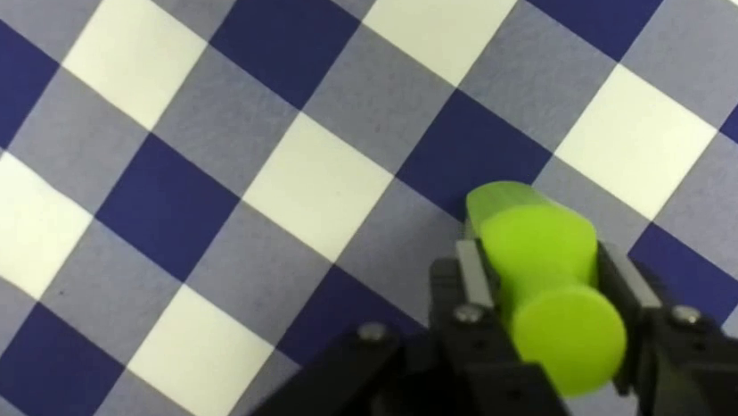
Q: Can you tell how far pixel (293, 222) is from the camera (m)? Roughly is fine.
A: 0.26
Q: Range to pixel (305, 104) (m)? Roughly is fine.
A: 0.25
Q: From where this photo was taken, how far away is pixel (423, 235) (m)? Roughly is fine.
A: 0.25
